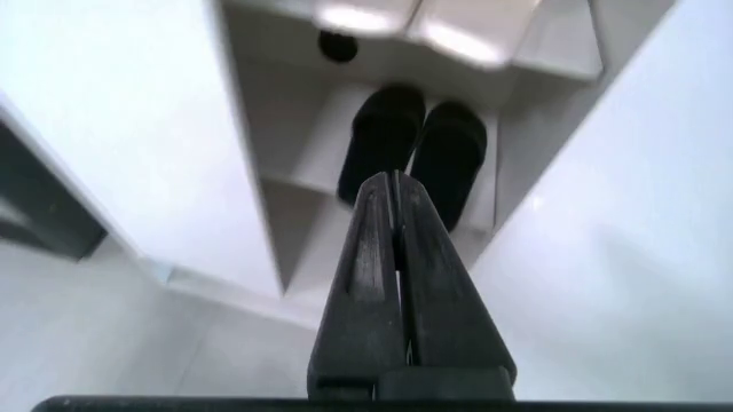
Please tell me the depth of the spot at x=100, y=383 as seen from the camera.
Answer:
roughly 0.698 m
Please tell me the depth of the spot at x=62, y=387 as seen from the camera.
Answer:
roughly 0.689 m
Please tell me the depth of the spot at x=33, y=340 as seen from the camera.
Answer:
roughly 0.713 m
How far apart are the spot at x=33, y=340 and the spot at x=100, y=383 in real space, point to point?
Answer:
roughly 0.159 m
